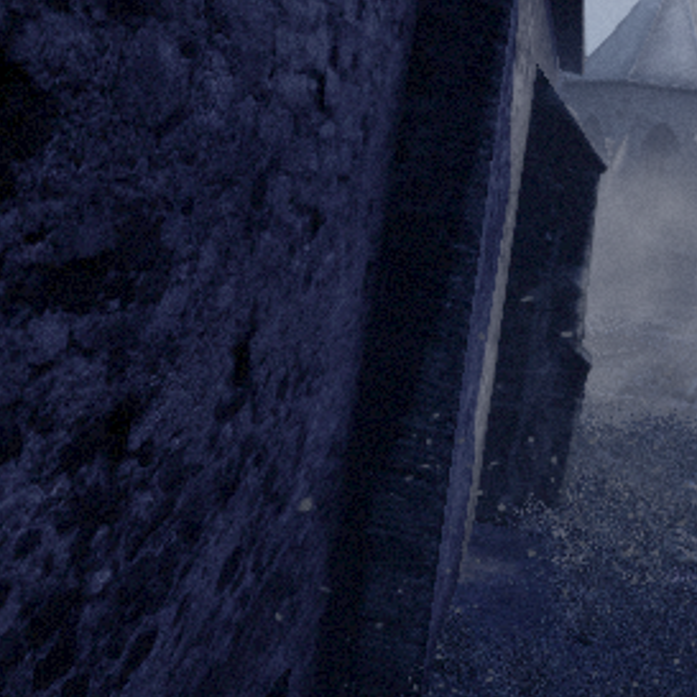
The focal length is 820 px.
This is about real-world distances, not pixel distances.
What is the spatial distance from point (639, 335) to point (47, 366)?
2181 cm

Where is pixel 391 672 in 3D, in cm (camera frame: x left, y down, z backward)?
(-43, 255, -703)

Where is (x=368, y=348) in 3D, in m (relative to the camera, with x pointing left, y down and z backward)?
(-0.21, -0.03, -6.48)

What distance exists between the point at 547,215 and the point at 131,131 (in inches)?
318

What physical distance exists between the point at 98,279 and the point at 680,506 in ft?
32.9

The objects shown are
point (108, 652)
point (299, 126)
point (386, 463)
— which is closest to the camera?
point (108, 652)

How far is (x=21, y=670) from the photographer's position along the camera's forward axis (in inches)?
97.8

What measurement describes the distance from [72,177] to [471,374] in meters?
5.15

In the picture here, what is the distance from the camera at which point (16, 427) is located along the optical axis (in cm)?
222

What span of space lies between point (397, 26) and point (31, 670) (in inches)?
162

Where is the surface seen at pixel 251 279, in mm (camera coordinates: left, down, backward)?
(363, -302, -3503)

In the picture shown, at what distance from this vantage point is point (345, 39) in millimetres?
4110

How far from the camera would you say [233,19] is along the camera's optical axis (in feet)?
9.36

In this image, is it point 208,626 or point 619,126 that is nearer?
point 208,626

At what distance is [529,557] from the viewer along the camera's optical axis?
10.0 metres

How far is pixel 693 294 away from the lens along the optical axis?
24.3 meters

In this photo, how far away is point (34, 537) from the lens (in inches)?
94.5

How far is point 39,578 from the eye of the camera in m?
2.47

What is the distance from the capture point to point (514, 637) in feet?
26.3

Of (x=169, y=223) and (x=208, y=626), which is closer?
(x=169, y=223)

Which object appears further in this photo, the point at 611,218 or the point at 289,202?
the point at 611,218

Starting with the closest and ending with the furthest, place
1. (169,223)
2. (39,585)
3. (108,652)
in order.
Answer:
(39,585), (169,223), (108,652)

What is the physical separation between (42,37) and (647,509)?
10.1 m
